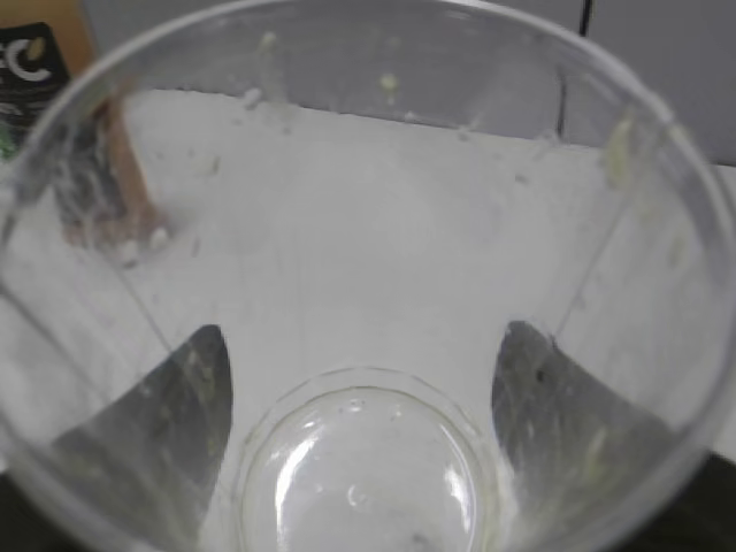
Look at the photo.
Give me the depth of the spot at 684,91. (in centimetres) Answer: 33.4 centimeters
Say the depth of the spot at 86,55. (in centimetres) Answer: 25.0 centimeters
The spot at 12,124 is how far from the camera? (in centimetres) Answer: 25.2 centimeters
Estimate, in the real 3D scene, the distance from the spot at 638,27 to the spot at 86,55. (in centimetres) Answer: 28.9 centimeters
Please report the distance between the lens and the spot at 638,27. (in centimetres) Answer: 32.3 centimeters
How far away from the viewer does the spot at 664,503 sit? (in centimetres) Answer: 6.4 centimeters
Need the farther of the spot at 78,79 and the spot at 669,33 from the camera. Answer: the spot at 669,33
